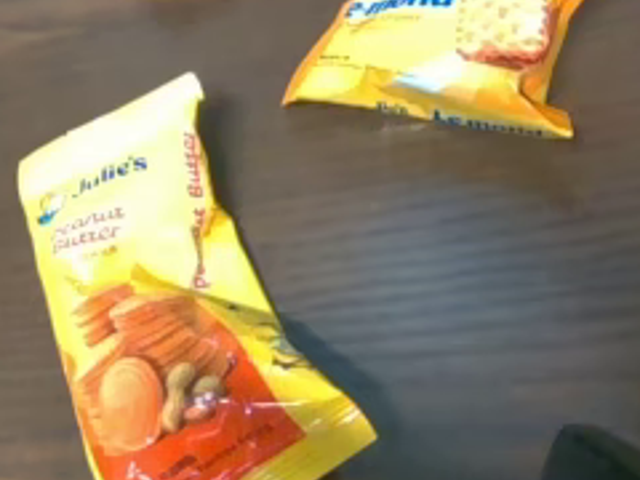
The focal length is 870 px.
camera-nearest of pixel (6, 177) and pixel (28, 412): pixel (28, 412)
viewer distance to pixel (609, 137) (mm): 250
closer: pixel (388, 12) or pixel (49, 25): pixel (388, 12)
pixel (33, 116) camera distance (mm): 282
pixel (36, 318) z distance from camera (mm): 240
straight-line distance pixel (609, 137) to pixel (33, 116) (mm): 174
